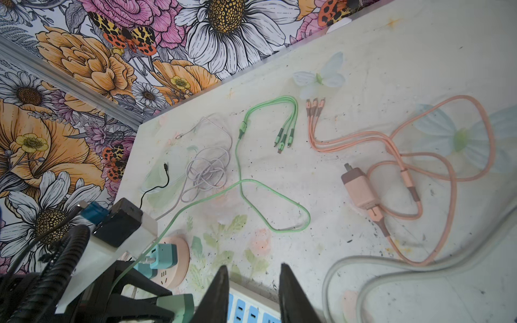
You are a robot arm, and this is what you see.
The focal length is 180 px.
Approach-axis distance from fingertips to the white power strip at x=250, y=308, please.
9.5 centimeters

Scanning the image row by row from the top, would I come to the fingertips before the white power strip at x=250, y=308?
yes

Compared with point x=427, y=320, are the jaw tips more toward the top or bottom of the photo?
top

